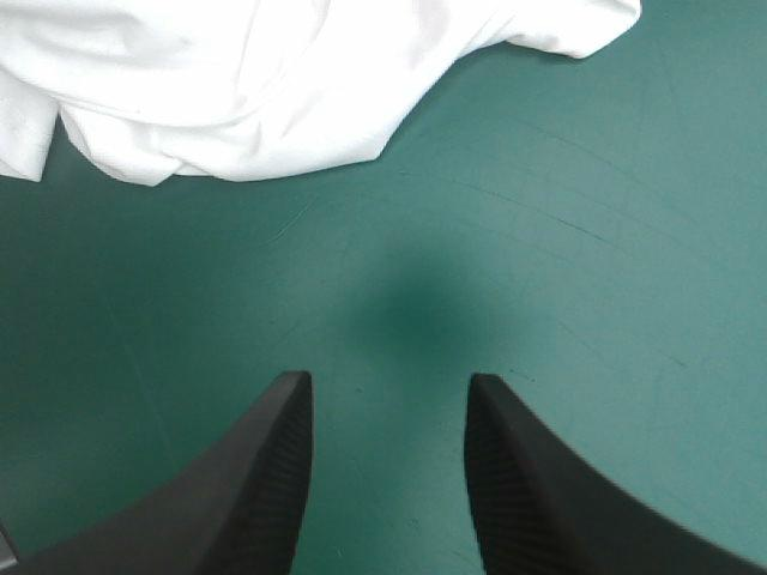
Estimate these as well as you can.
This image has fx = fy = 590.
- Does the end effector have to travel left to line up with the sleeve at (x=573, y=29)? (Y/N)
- N
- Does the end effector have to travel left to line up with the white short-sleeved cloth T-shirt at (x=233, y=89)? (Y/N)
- Y
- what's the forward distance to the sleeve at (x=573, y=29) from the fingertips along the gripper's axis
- Estimated 6.3 inches.
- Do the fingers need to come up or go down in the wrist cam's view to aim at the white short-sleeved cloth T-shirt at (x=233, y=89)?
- Should be up.
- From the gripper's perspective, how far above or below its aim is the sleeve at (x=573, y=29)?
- Offset is 3.0 inches up.
